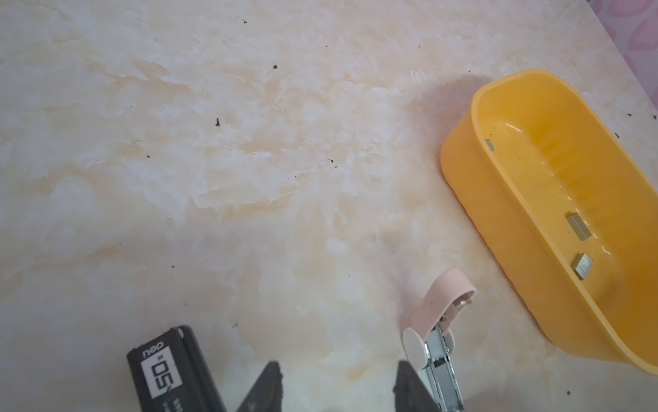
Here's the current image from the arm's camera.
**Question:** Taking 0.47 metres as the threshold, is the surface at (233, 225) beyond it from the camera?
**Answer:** no

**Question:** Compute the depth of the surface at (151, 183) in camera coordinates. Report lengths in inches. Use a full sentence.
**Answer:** The surface at (151, 183) appears at a camera distance of 8.5 inches.

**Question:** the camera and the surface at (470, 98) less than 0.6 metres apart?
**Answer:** yes

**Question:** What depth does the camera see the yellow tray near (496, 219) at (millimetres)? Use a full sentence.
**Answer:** The distance between the lens and the yellow tray near (496, 219) is 247 millimetres.

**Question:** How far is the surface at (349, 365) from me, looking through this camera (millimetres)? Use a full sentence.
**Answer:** The depth of the surface at (349, 365) is 206 millimetres.

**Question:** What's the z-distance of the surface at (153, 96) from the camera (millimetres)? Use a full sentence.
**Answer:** From the lens, the surface at (153, 96) is about 241 millimetres away.

